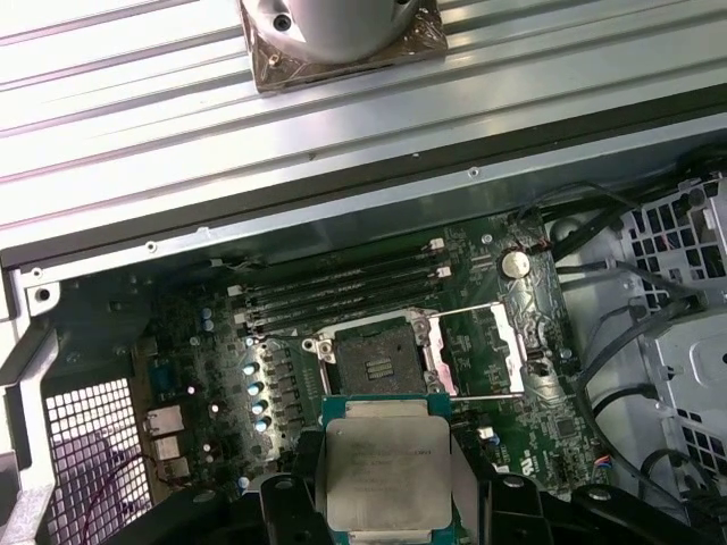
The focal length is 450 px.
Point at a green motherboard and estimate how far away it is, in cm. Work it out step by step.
Pixel: (241, 363)
Edge pixels: (182, 414), (573, 348)
Size in the image = √((573 − 182)² + (414 − 348)²) = 397 px
Physical size ≈ 28.2 cm
Distance = focal length × physical size / size in the image = 450 × 28.2 / 397 = 32.0 cm
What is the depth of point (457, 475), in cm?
14.5
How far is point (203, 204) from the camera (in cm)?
18.8
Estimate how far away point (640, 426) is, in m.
0.335
